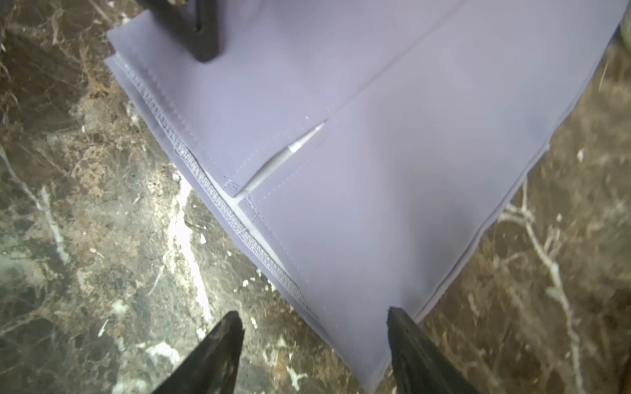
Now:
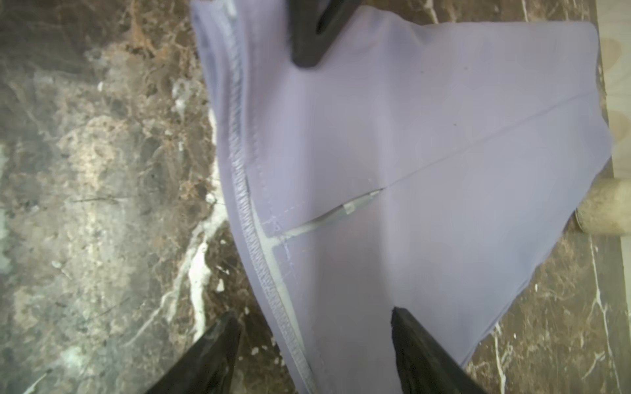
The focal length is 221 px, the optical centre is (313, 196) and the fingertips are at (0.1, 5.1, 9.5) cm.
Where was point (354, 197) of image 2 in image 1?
[298, 136]
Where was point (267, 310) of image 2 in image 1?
[246, 250]
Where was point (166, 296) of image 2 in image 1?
[166, 256]
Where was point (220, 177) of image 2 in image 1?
[175, 164]
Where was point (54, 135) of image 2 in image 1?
[68, 170]
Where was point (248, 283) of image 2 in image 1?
[224, 232]
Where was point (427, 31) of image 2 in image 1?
out of view
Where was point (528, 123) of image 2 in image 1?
out of view
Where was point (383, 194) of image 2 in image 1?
[329, 124]
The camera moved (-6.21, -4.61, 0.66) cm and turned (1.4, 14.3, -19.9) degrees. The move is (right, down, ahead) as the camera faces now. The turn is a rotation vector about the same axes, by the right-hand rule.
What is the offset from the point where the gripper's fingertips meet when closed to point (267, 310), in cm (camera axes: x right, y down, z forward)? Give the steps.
Match in image 1: (246, 250)
Lens distortion: small
Corrected for the turn = (246, 250) rotated by (-1.4, -14.3, 19.9) degrees = (162, 223)
Disparity in x = 162 − 267 = -105 px
Pixels from centre = 162 − 313 = -151 px
Depth = (focal length × move right − pixels from centre × move ahead) / disparity = (221 × (-6.21) − (-151) × 0.66) / (-105) = (-1372.41 − (-99.66)) / (-105) = -1272.75 / (-105) = 12.1 cm
Right of the camera ≈ -2.5 cm
Down from the camera ≈ 5.9 cm
From the fingertips = (right, down, depth) − fingertips = (-2.5, 5.9, 12.1) − (0.1, 5.1, 9.5) = (-2.6, 0.8, 2.6) cm
Between the fingers? no
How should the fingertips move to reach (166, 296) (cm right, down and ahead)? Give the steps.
Match in image 1: (166, 256)
Lens distortion: small
Corrected for the turn = (166, 256) rotated by (-1.4, -14.3, 19.9) degrees = (50, 199)
Disparity in x = 50 − 166 = -116 px
Pixels from centre = 50 − 313 = -263 px
Depth = (focal length × move right − pixels from centre × move ahead) / disparity = (221 × (-6.21) − (-263) × 0.66) / (-116) = (-1372.41 − (-173.58)) / (-116) = -1198.83 / (-116) = 10.3 cm
Right of the camera ≈ -6.9 cm
Down from the camera ≈ 4.4 cm
From the fingertips = (right, down, depth) − fingertips = (-6.9, 4.4, 10.3) − (0.1, 5.1, 9.5) = (-7.0, -0.7, 0.8) cm
Between the fingers? no
